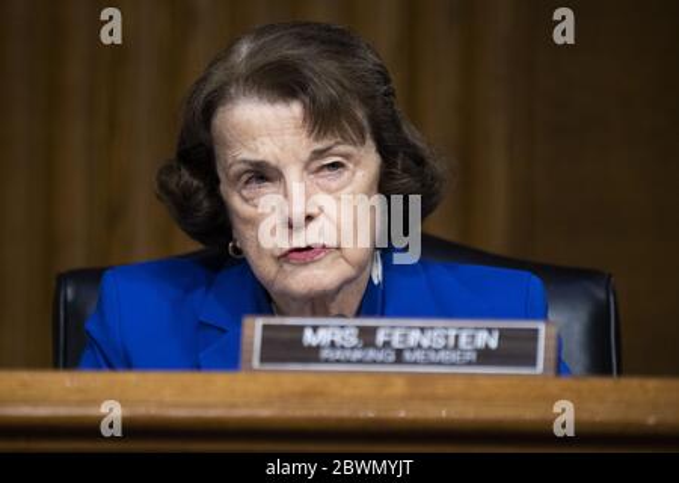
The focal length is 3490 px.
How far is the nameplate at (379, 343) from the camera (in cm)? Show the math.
Edge pixels: (240, 343), (556, 349)
True span ≈ 20.9 cm
Apparent span = √((556 - 240)² + (349 - 343)²) = 316 px
Distance = focal length × true span / apparent span = 3490 × 20.9 / 316 = 230.8 cm
